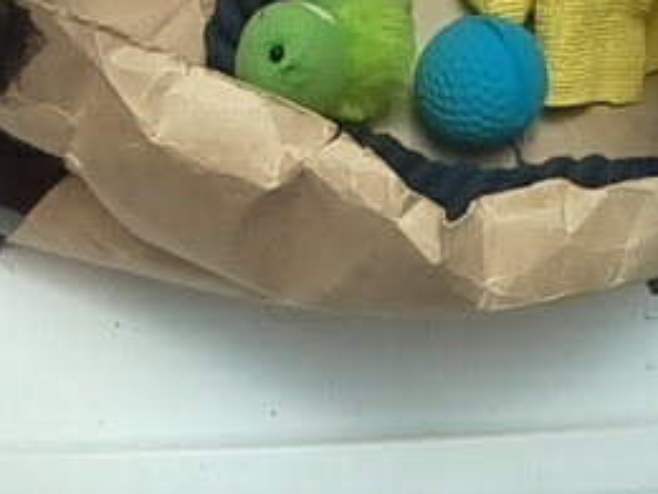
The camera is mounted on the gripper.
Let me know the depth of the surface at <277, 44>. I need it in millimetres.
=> 253 millimetres
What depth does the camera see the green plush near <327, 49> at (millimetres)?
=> 254 millimetres
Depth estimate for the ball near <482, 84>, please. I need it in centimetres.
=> 26.3 centimetres
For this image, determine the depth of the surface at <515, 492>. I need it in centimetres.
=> 28.5 centimetres
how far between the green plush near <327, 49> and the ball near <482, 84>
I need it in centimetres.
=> 4.8 centimetres
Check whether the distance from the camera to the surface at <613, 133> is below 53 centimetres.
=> yes
